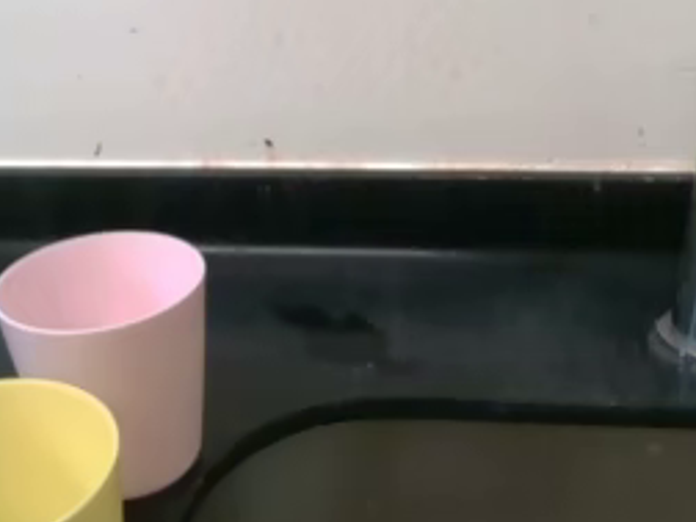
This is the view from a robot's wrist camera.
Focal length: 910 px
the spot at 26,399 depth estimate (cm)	28
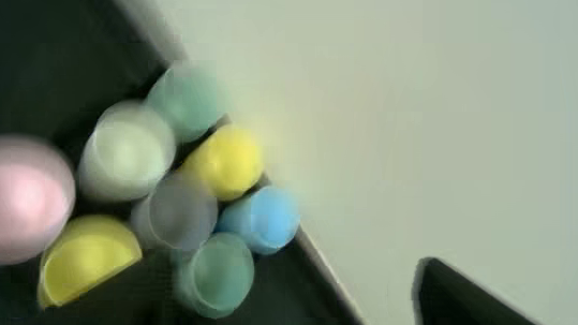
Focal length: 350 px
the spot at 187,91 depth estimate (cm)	42
